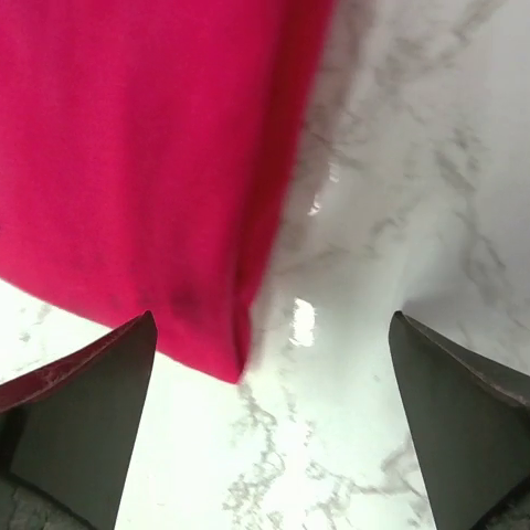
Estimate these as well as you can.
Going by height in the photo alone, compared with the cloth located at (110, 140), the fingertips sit lower.
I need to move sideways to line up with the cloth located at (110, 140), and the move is 51 mm left.
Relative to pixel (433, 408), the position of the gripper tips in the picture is higher.
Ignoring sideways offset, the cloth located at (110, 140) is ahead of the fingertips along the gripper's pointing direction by 39 mm.
